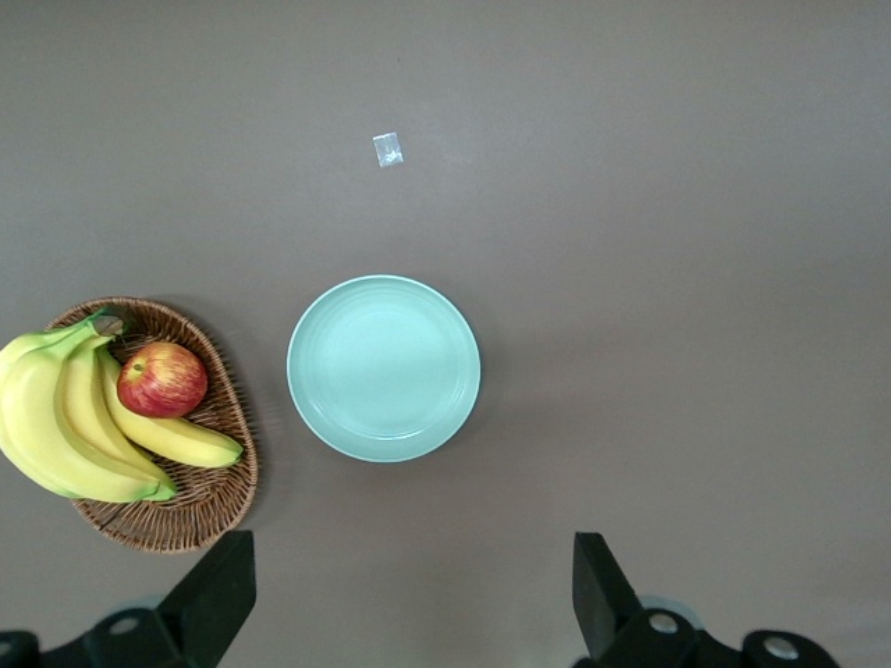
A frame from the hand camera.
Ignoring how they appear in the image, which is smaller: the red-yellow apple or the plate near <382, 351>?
The red-yellow apple.
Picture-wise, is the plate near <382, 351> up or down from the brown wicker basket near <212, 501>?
Up.
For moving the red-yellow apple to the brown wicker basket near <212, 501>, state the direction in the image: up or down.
Down.
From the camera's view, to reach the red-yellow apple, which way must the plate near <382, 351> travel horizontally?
Left.
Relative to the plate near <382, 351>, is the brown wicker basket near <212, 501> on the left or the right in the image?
Left.
